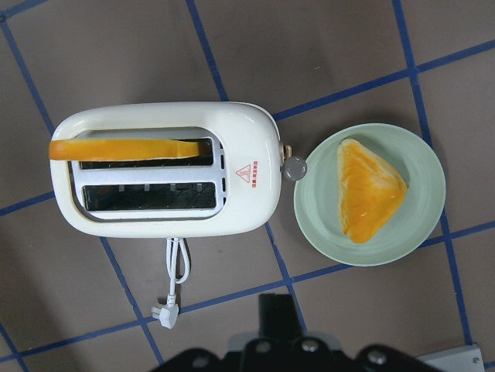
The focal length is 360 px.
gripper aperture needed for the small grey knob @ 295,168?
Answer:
2.3 cm or so.
